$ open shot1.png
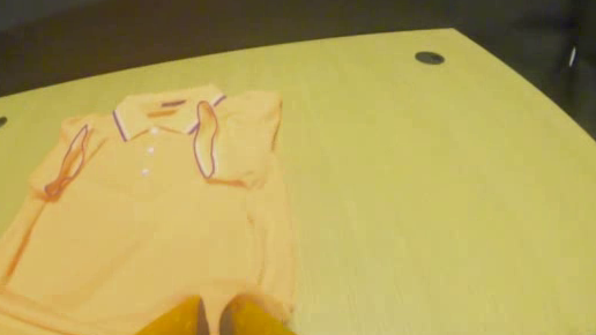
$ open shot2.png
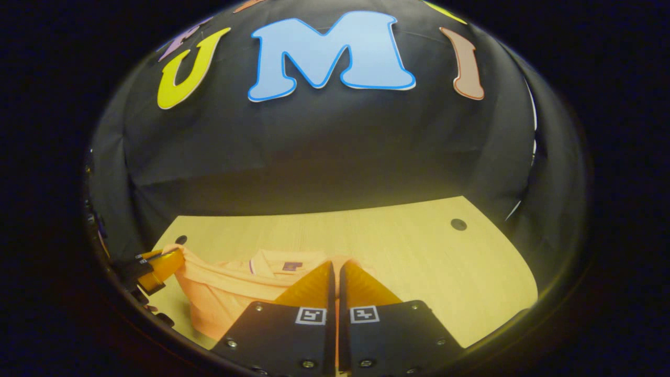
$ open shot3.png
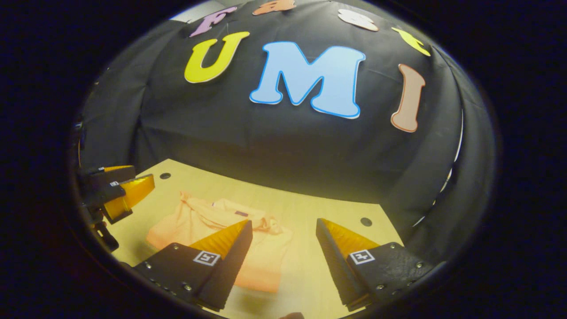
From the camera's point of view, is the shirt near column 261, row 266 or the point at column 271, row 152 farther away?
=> The point at column 271, row 152
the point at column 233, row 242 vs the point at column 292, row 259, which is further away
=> The point at column 292, row 259
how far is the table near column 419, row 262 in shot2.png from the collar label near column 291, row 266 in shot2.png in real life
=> Approx. 10.3 inches
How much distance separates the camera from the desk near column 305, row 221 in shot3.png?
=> Approx. 15.9 inches
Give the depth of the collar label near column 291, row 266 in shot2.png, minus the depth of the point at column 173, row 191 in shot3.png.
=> -3.3 inches
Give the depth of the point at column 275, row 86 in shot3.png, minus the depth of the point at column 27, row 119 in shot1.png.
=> -5.6 inches
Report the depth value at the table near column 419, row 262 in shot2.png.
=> Approx. 11.5 inches
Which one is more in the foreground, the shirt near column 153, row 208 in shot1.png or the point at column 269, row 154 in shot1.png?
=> The shirt near column 153, row 208 in shot1.png
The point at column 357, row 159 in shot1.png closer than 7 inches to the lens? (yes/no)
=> No
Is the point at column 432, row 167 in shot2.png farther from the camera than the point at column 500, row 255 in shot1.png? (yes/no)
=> Yes
